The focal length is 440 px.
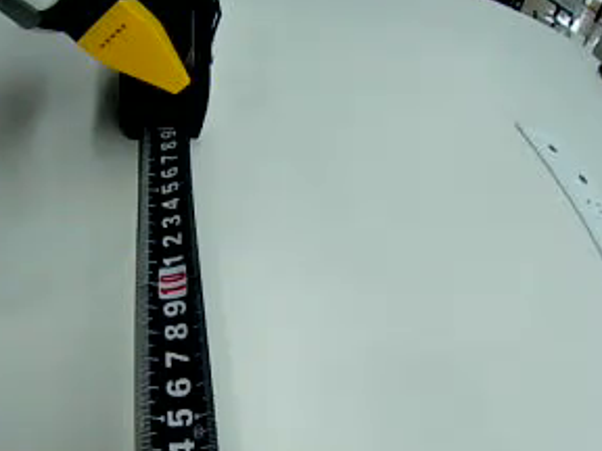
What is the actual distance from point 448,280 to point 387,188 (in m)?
0.06

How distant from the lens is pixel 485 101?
34.5 centimetres

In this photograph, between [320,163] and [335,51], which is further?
[335,51]

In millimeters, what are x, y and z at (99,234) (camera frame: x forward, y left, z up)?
(171, 83, -1)

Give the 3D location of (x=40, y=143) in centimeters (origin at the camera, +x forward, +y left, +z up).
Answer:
(20.4, 13.2, 5.1)

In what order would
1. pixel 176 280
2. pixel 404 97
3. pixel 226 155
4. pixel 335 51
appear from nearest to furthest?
pixel 176 280
pixel 226 155
pixel 404 97
pixel 335 51

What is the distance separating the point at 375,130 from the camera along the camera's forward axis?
0.862 feet

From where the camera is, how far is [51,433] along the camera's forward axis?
115 millimetres

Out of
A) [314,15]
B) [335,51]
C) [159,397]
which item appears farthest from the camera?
[314,15]

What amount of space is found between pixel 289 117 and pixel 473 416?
0.18 meters

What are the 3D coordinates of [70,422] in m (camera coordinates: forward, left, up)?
(0.119, 0.074, -0.063)

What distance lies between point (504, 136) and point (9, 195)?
0.32 meters

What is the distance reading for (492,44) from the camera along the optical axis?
478 mm

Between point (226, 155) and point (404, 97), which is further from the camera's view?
point (404, 97)

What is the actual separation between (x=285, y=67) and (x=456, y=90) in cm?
14.4

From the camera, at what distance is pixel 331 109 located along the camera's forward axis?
0.878 ft

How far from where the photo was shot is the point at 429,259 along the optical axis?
20.3cm

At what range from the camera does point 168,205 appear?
0.17m

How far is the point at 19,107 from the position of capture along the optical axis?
0.733 feet

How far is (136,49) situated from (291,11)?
0.849 feet

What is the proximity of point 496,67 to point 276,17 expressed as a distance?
22.9 cm

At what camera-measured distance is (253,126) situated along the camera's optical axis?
0.784ft

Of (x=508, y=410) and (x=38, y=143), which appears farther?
(x=38, y=143)
